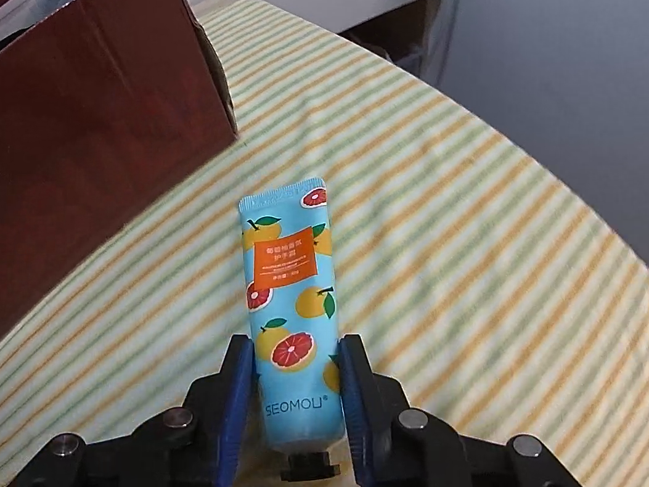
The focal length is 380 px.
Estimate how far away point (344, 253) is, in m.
0.141
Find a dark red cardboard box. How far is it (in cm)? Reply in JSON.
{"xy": [34, 164], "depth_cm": 10.7}
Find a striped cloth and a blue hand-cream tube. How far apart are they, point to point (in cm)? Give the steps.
Striped cloth: at (477, 251), depth ≈ 13.2 cm
Blue hand-cream tube: at (293, 313), depth ≈ 11.9 cm
Offset across the image ≈ 7.2 cm
Depth offset = 13.2 - 11.9 = 1.3 cm
Total distance = √(offset across the image² + depth offset²) = √(7.2² + 1.3²) = 7.3 cm
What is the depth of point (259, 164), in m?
0.165
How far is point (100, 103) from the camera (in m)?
0.110
